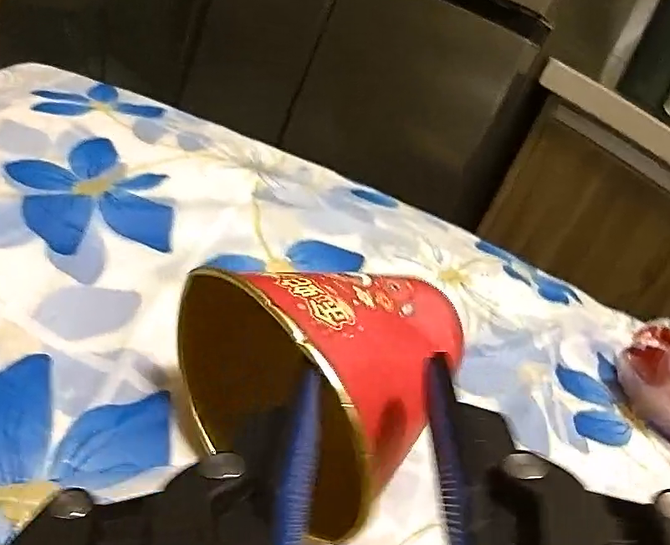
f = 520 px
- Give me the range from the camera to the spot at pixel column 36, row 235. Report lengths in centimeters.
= 19.3
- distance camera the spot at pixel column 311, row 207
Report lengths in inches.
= 12.6
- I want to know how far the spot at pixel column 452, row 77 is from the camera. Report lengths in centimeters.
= 73.1
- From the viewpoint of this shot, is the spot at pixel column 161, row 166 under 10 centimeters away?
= No
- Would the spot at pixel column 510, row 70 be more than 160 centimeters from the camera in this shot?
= No
